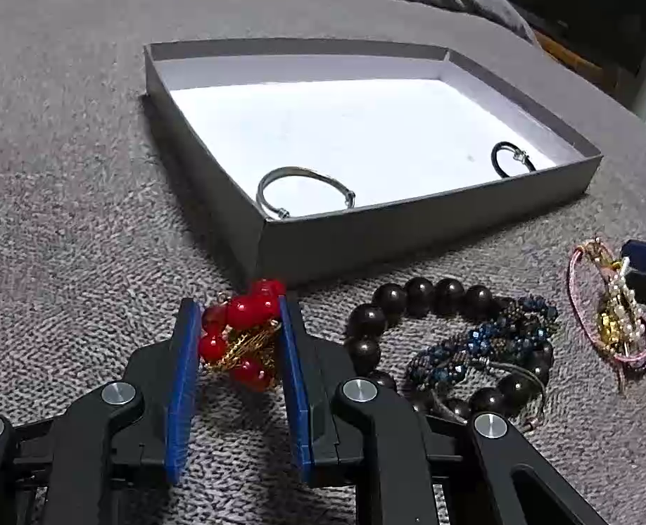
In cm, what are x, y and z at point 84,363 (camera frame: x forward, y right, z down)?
(12.1, -7.4, 3.5)

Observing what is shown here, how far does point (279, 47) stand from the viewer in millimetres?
289

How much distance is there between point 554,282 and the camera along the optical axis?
20.9cm

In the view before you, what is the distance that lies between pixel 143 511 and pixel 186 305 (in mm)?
59

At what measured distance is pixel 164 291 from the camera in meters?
0.154

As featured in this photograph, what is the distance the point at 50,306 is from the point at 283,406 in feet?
0.292

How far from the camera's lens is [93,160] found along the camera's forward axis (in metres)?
0.197

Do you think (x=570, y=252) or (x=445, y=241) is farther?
(x=570, y=252)

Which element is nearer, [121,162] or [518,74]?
[121,162]

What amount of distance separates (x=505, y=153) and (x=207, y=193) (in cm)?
23.7

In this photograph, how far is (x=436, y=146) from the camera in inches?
11.35

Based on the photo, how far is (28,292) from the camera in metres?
0.134

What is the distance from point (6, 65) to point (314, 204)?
0.899ft

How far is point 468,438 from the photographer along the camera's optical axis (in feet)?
0.250

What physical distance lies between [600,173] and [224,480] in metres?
0.397

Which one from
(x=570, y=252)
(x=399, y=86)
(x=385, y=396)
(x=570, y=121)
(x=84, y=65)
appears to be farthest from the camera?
(x=570, y=121)

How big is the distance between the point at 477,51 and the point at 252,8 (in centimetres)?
33.7

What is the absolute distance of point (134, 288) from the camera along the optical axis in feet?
0.493

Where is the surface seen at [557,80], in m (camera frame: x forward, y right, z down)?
(0.598, 0.403, -0.276)

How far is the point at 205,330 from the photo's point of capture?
0.120 meters

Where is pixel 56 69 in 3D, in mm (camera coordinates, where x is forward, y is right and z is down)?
(259, -198, -144)

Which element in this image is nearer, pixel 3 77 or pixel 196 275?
pixel 196 275

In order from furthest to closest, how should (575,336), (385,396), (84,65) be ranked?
(84,65)
(575,336)
(385,396)
